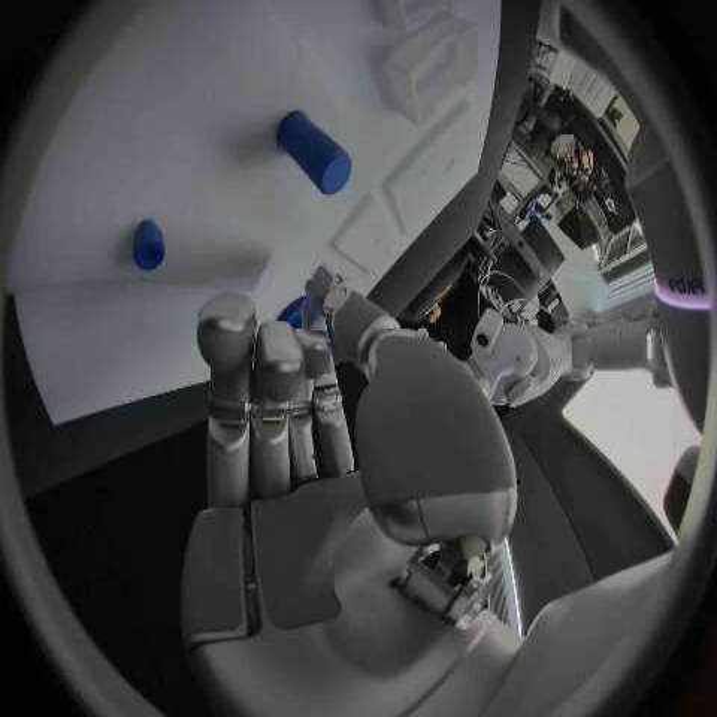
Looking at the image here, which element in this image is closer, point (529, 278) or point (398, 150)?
point (398, 150)

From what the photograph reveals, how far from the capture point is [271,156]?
7.7 cm

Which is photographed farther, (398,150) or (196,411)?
(196,411)

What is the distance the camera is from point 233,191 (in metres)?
0.078

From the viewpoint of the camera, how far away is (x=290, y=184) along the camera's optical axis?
0.099 m

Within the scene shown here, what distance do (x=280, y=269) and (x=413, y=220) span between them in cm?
18.6

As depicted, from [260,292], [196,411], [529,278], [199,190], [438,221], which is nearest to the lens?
[199,190]

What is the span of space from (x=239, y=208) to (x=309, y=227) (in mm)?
63

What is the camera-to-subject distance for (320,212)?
0.451 feet

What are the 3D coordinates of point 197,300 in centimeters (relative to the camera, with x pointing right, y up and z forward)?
(-10.8, 3.2, 11.4)

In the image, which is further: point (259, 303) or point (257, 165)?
point (259, 303)

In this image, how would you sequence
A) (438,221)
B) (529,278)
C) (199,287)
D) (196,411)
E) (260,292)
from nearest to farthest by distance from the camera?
(199,287)
(260,292)
(196,411)
(438,221)
(529,278)

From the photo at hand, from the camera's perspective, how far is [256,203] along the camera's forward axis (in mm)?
93

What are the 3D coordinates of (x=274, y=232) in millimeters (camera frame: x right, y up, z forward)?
(-53, 68, 120)

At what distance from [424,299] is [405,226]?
1.245 m

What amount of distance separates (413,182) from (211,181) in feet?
0.602

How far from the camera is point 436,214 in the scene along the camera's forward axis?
0.269 m

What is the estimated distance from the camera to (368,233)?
196 millimetres

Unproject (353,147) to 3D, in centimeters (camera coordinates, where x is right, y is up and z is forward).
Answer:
(0.0, 11.4, 10.8)

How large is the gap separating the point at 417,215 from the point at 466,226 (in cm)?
33.9

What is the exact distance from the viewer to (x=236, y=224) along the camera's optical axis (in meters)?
0.095

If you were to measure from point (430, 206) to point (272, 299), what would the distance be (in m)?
0.232

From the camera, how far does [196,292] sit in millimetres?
108
